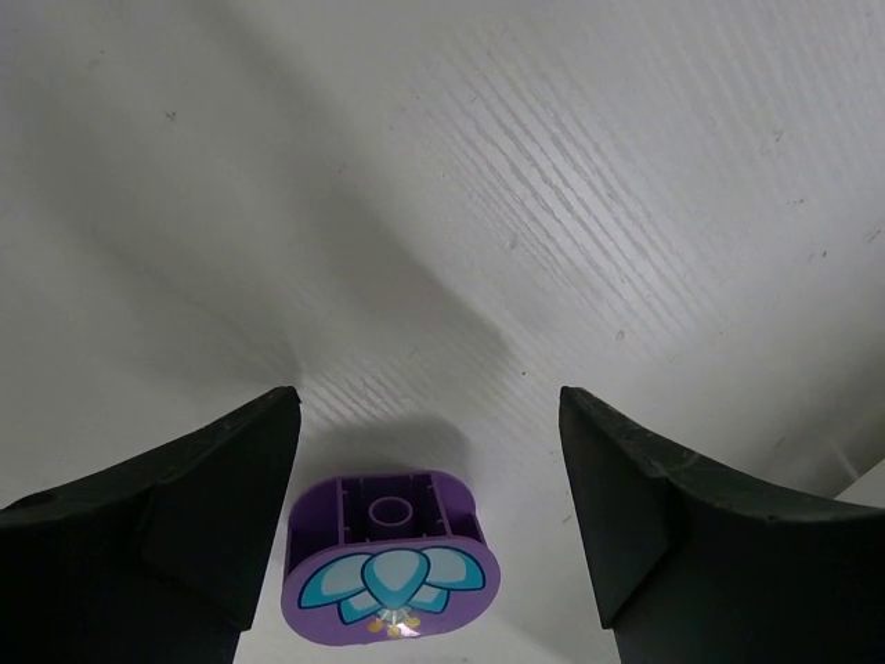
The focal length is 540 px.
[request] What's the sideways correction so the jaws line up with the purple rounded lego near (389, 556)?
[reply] 1.0 centimeters left
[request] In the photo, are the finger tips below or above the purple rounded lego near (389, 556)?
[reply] above
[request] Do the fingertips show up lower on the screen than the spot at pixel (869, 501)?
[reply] no
